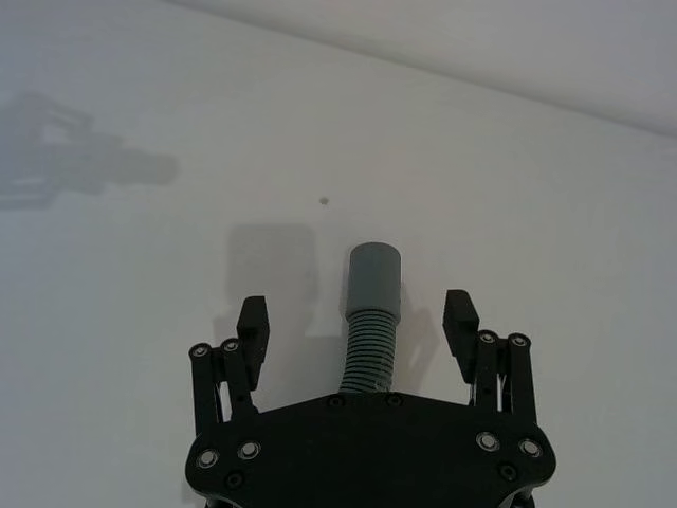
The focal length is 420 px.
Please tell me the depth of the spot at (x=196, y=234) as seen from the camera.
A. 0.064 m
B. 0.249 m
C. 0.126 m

B

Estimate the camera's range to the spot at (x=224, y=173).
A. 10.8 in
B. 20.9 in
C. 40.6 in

A

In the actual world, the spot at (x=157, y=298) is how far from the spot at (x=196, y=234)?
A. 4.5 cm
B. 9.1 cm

A

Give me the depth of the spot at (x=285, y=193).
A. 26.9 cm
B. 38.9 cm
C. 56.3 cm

A

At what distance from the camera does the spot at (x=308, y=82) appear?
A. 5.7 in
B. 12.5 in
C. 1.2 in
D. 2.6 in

B

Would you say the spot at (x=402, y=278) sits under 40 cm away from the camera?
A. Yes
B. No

A

